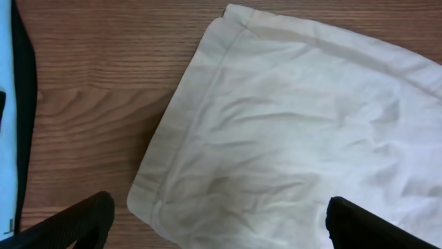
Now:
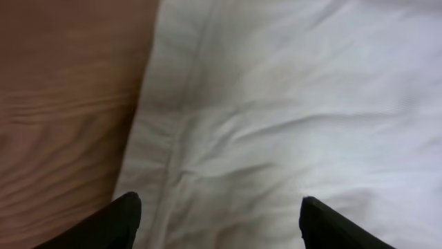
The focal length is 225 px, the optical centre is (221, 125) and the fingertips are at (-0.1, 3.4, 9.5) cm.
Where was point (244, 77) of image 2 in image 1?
[246, 81]
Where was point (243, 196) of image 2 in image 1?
[232, 160]
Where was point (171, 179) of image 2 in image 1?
[188, 138]
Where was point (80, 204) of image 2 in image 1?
[120, 150]
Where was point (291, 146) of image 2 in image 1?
[269, 131]
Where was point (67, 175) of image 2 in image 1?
[115, 127]
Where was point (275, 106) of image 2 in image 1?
[262, 102]
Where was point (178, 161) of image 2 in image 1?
[195, 128]
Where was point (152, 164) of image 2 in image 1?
[177, 126]
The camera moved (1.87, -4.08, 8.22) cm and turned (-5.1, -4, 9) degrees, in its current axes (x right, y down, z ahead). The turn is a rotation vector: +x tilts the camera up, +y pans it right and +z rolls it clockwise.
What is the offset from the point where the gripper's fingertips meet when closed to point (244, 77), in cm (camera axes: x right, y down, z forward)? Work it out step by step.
Match in image 1: (246, 81)
Lens distortion: small
Without the rotation = (246, 81) rotated by (5.1, 4, -9) degrees = (254, 55)
Disparity in y = 55 - 77 = -22 px
Pixels from centre = 55 - 125 = -70 px
Depth = (focal length · move down - pixels from centre · move ahead) / disparity = (225 · (-4.08) - (-70) · 8.22) / (-22) = (-918 - (-575.4)) / (-22) = -342.6 / (-22) = 15.6 cm
Right of the camera = (x - centre x) · depth / focal length = (244 - 221) · 15.6 / 225 = 1.6 cm
Down from the camera = (y - centre y) · depth / focal length = (77 - 125) · 15.6 / 225 = -3.3 cm
From the fingertips = (right, down, depth) - fingertips = (1.6, -3.3, 15.6) - (-0.1, 3.4, 9.5) = (1.7, -6.7, 6.1) cm
Between the fingers? no
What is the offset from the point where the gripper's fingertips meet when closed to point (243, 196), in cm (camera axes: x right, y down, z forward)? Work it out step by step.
Match in image 1: (232, 160)
Lens distortion: small
Without the rotation = (232, 160) rotated by (5.1, 4, -9) degrees = (251, 137)
Disparity in y = 137 - 196 = -59 px
Pixels from centre = 137 - 125 = 12 px
Depth = (focal length · move down - pixels from centre · move ahead) / disparity = (225 · (-4.08) - 12 · 8.22) / (-59) = (-918 - 98.64) / (-59) = -1016.64 / (-59) = 17.2 cm
Right of the camera = (x - centre x) · depth / focal length = (243 - 221) · 17.2 / 225 = 1.7 cm
Down from the camera = (y - centre y) · depth / focal length = (196 - 125) · 17.2 / 225 = 5.4 cm
From the fingertips = (right, down, depth) - fingertips = (1.7, 5.4, 17.2) - (-0.1, 3.4, 9.5) = (1.8, 2.0, 7.7) cm
Between the fingers? no
